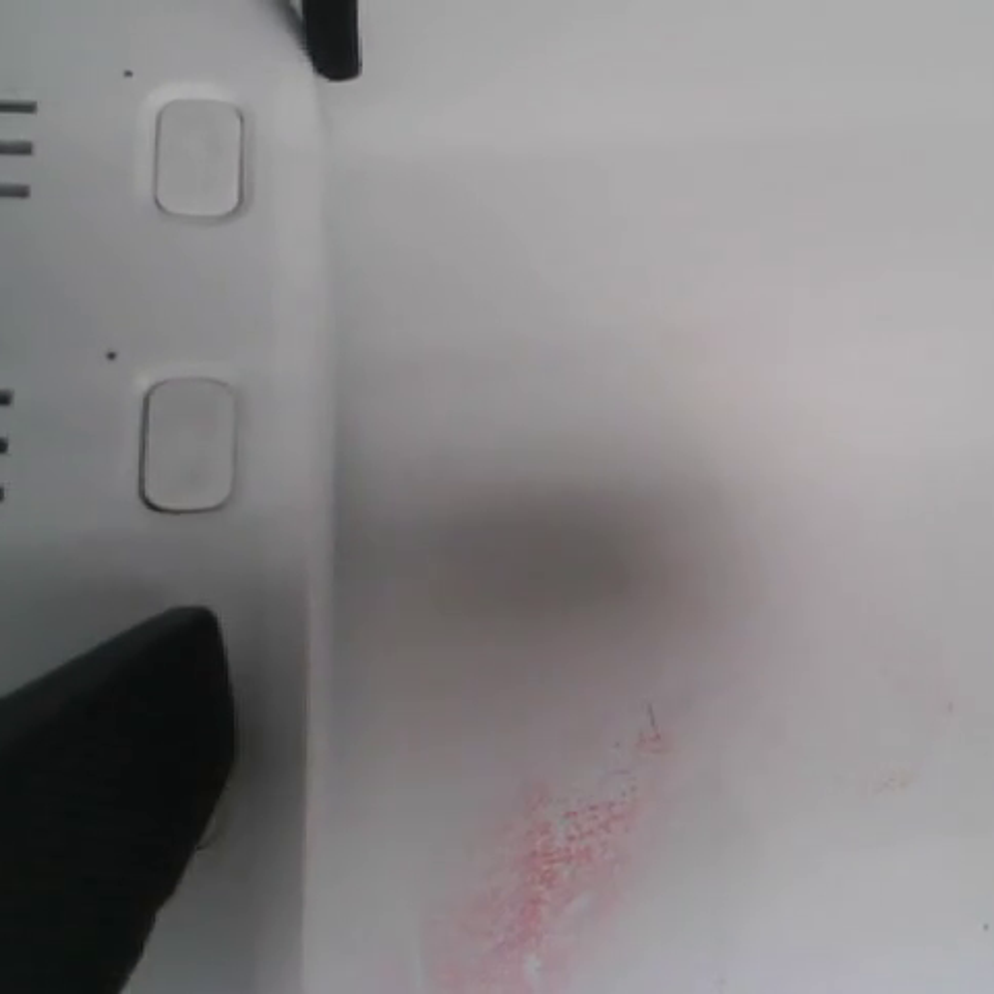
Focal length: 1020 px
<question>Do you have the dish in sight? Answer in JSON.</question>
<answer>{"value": false}</answer>
<question>Where in the image can you see a power strip? Answer in JSON.</question>
<answer>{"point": [90, 288]}</answer>
<question>Locate a faint pink stain and estimate the distance from the camera (cm). Answer in JSON.</question>
<answer>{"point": [566, 850], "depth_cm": 16.2}</answer>
